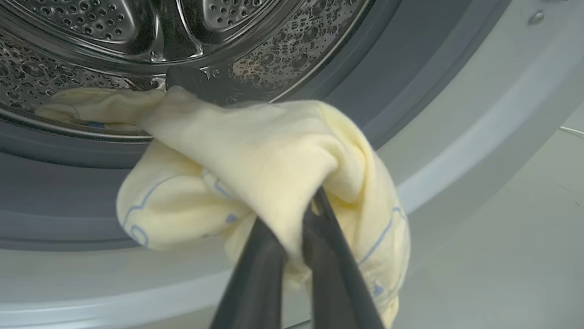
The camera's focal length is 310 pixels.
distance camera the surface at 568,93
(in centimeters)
Roughly 20.0 centimeters.

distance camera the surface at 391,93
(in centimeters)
Roughly 18.2 centimeters.

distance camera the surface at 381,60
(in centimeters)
Roughly 19.5 centimeters.

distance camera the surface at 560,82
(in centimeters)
Roughly 18.8 centimeters.

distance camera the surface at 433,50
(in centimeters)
Roughly 16.0 centimeters.

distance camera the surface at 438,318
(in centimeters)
Roughly 49.4 centimeters.

